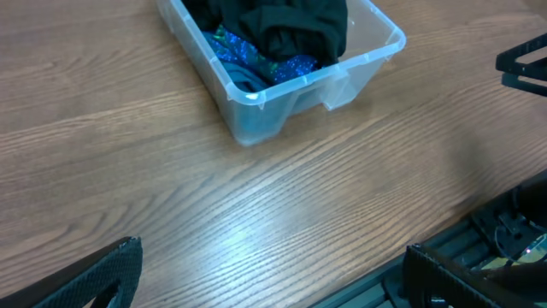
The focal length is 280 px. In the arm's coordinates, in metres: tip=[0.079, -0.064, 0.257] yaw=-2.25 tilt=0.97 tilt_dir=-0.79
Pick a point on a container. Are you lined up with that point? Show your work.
Container: at (255, 112)
Going straight down, the gripper lands at: (235, 291)
Offset right in the image: about 0.004 m
Offset up in the image: about 0.192 m
Image right, in the arm's axes = (cos(yaw), sin(yaw)) = (cos(-2.25), sin(-2.25)) = (-0.628, -0.778)
Image up, in the arm's axes = (-sin(yaw), cos(yaw)) = (0.778, -0.628)
Move = offset right * image right + offset up * image up = 0.004 * (-0.628, -0.778) + 0.192 * (0.778, -0.628) = (0.147, -0.124) m
New position = tip + move = (0.079, -0.064) + (0.147, -0.124) = (0.226, -0.188) m
Distance to move = sqrt(0.147^2 + (-0.124)^2) = 0.192 m
Lined up (within 0.02 m)? 0.192 >= 0.02, so no
